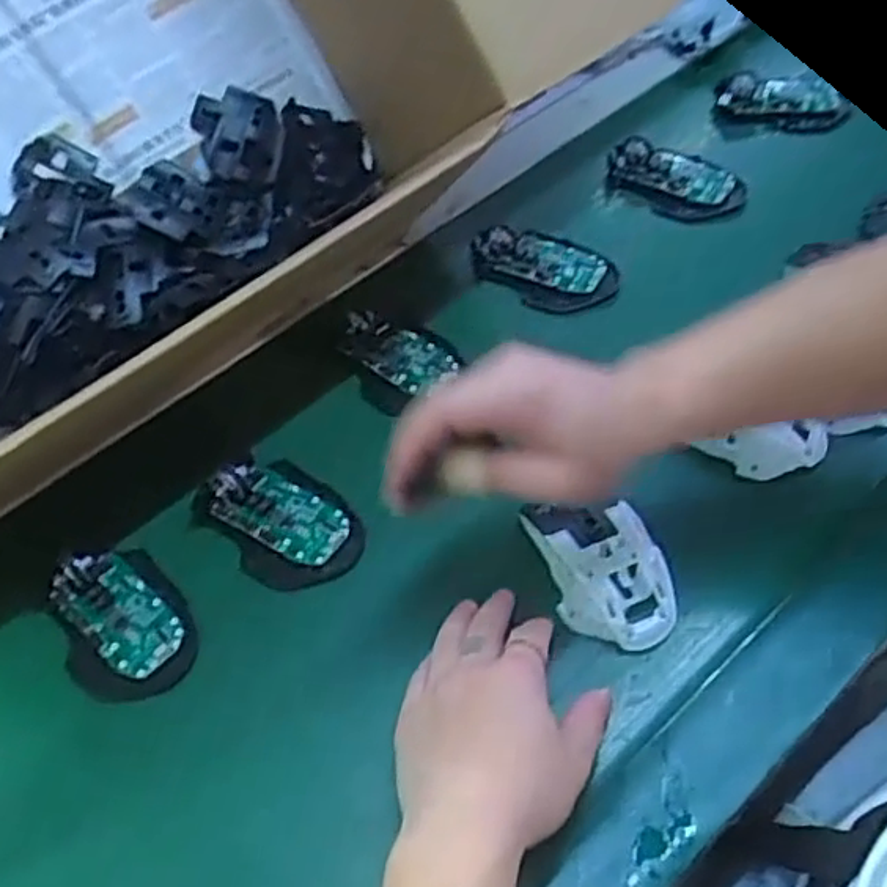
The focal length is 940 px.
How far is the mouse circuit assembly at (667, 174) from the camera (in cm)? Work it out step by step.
Edge pixels: (606, 161), (743, 208)
True size ~ 12.1 cm
Size in the image = sqrt((743 - 606)**2 + (208 - 161)**2) = 145 px
Depth = focal length * true size / size in the image = 940 * 12.1 / 145 = 78.4 cm
